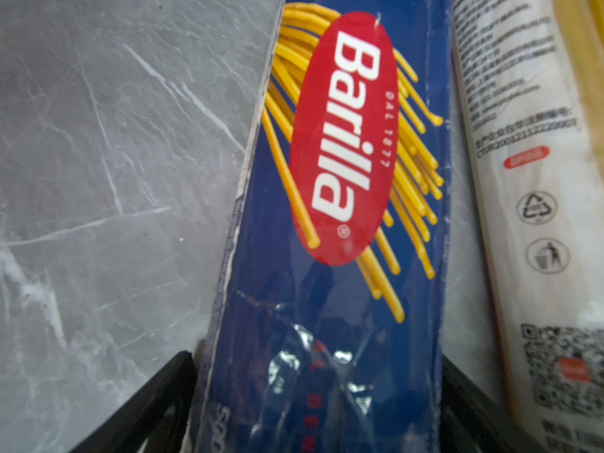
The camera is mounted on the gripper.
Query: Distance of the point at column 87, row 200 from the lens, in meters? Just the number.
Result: 0.119
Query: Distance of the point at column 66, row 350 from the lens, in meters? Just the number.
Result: 0.107
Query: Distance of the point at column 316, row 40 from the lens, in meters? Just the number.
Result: 0.085
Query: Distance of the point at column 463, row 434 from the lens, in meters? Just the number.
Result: 0.078
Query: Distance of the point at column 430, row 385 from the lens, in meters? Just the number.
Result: 0.062
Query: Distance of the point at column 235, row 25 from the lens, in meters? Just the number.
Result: 0.137
